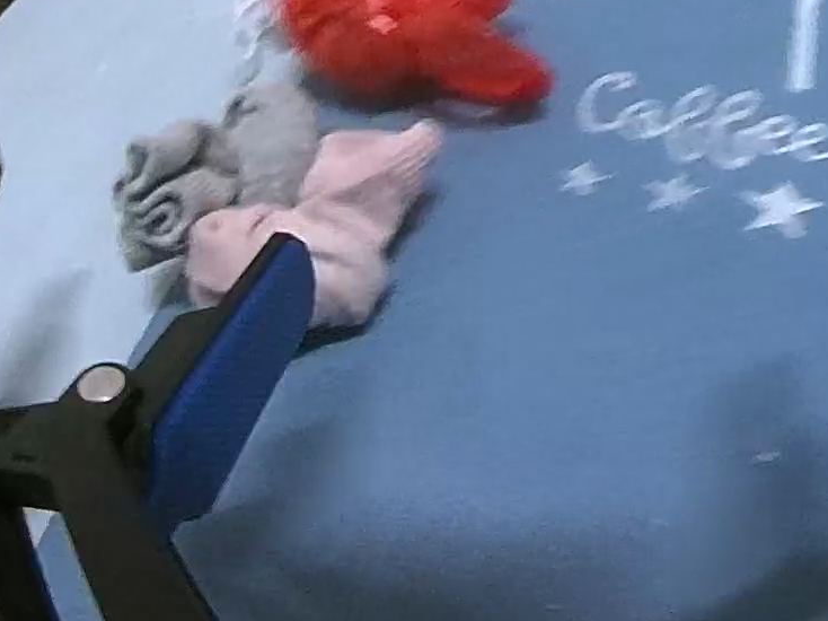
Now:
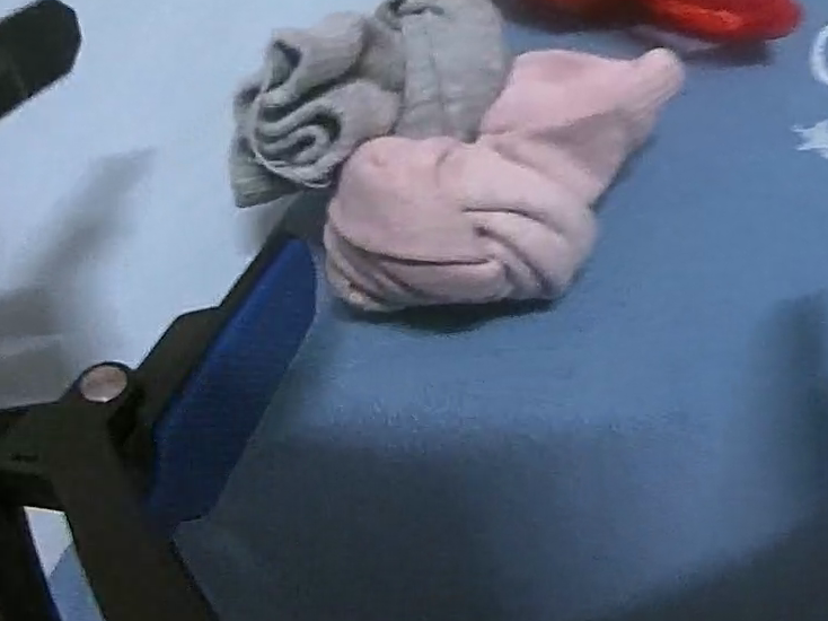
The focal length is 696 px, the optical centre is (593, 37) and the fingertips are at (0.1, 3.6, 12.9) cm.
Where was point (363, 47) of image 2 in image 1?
[201, 144]
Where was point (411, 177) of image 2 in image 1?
[236, 237]
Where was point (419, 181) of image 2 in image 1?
[241, 239]
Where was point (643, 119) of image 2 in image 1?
[410, 178]
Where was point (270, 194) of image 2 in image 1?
[153, 259]
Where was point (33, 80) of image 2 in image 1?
out of view
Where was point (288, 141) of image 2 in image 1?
[150, 217]
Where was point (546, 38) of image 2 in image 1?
[358, 120]
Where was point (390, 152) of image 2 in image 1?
[222, 220]
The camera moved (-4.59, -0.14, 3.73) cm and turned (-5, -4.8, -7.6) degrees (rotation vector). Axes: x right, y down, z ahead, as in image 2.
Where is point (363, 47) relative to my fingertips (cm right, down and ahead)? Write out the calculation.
Match in image 1: (201, 144)
Lens distortion: too large to triangulate
Depth by eye ≈ 13.4 cm
Right of the camera ≈ -4.6 cm
Down from the camera ≈ 0.2 cm
From the fingertips = (right, down, depth) - fingertips = (-4.6, 0.2, 13.4) - (0.1, 3.6, 12.9) = (-4.7, -3.4, 0.5) cm
Would closing now pinch that exact spot? no
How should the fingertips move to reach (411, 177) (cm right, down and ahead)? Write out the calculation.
Match in image 1: (236, 237)
Lens distortion: too large to triangulate
Depth by eye ≈ 11.7 cm
Right of the camera = (x - centre x) × depth / focal length = (411 - 593) × 11.7 / 696 = -3.1 cm
Down from the camera = (y - centre y) × depth / focal length = (177 - 37) × 11.7 / 696 = 2.4 cm
From the fingertips = (right, down, depth) - fingertips = (-3.1, 2.4, 11.7) - (0.1, 3.6, 12.9) = (-3.2, -1.2, -1.2) cm
Would closing now pinch that exact spot? maybe
